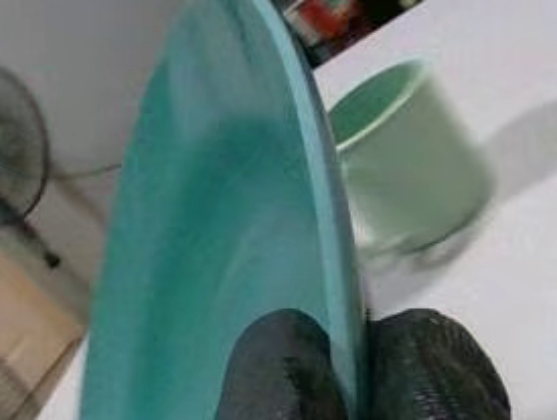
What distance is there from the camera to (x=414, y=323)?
0.086 metres

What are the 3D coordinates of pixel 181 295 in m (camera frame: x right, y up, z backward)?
(-0.028, -0.024, -0.232)

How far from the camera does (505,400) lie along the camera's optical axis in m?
0.080

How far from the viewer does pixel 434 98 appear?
15.35 inches

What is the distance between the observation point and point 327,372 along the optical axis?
0.078 m

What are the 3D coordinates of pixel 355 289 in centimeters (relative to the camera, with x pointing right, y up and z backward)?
(0.8, -0.8, -8.5)

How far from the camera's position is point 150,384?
24.0 centimetres

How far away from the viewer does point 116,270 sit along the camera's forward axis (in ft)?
0.804

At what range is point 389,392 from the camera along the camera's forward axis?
0.248ft

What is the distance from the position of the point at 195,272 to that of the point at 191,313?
0.039 feet

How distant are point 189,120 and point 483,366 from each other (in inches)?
5.71

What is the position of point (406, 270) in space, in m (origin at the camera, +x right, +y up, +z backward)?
(0.063, -0.030, -0.403)

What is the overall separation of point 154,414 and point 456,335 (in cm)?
16.9

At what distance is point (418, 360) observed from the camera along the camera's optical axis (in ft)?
0.256

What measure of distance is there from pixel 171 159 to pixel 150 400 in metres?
0.072

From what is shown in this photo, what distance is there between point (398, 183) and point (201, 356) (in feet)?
0.641

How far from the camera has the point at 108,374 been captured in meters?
0.249
